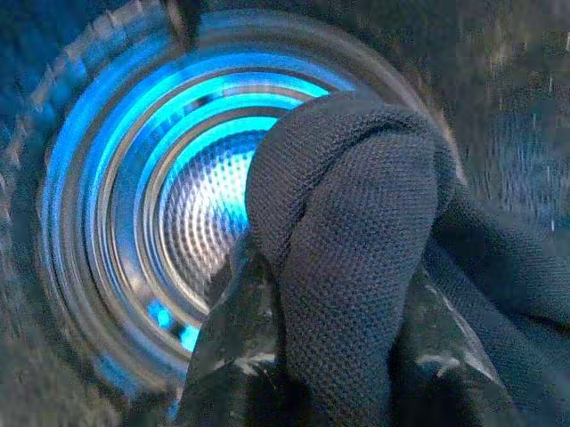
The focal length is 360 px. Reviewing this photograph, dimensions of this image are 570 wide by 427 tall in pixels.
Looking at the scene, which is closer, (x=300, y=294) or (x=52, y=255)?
(x=300, y=294)

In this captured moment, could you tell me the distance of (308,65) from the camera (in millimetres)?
526

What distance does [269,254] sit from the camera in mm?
66

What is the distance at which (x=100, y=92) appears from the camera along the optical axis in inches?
18.63

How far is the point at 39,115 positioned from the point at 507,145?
0.553 meters

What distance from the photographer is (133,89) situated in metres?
0.489

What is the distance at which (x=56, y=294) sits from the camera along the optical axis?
41.4 cm

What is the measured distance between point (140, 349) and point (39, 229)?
0.628 ft

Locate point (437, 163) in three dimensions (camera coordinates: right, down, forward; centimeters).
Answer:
(3.1, -1.0, 7.5)

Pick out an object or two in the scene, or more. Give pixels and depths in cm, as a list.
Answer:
- blue-lit drum (170,195): 50.7 cm

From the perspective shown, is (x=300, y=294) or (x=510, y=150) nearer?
(x=300, y=294)

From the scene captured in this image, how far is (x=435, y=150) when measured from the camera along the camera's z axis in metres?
0.070

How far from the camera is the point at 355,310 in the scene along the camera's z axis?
0.054m

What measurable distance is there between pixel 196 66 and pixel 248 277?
51.2 cm

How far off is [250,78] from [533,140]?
1.201ft

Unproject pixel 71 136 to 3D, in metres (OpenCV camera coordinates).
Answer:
(-0.279, -0.098, 0.465)

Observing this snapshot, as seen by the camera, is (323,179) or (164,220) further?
(164,220)

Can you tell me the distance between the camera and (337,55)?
20.06 inches
